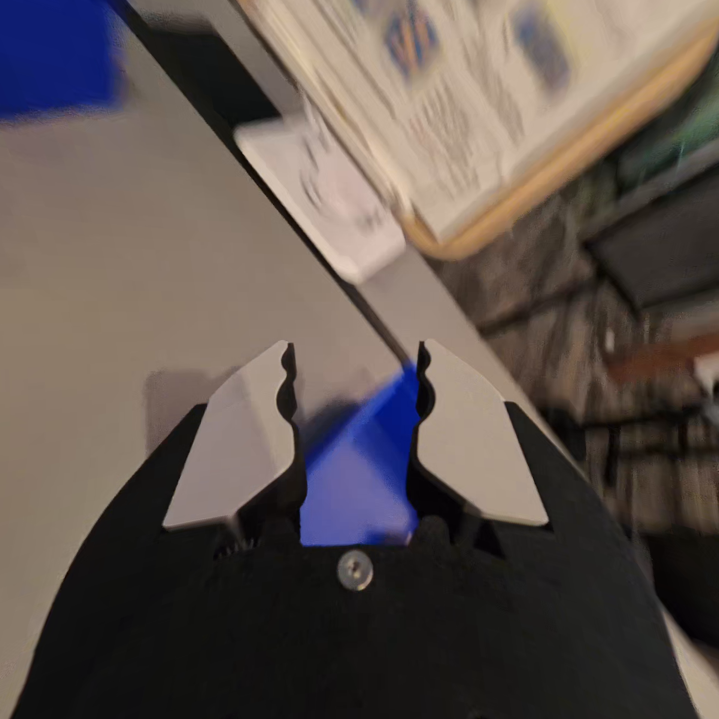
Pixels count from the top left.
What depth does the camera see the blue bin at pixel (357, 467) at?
329mm
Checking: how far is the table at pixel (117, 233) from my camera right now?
278mm
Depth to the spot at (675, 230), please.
552mm
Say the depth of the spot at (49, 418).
219mm
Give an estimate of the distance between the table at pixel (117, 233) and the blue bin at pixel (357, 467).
326mm
